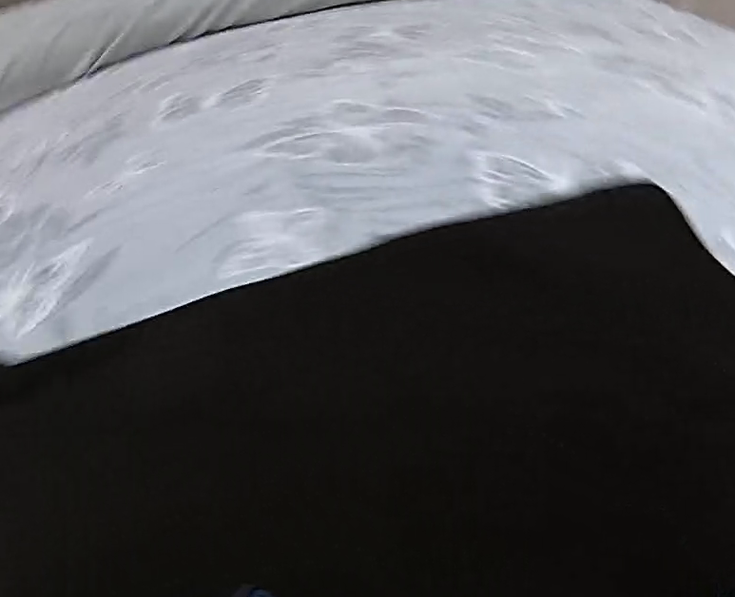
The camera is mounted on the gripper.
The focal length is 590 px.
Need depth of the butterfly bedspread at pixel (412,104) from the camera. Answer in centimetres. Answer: Maybe 48.7cm.
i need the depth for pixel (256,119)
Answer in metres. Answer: Approximately 0.500m.
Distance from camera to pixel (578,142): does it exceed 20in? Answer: No.
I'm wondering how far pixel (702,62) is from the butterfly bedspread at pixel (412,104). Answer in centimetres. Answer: About 39.3cm, straight-line.
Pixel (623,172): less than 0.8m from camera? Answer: Yes.
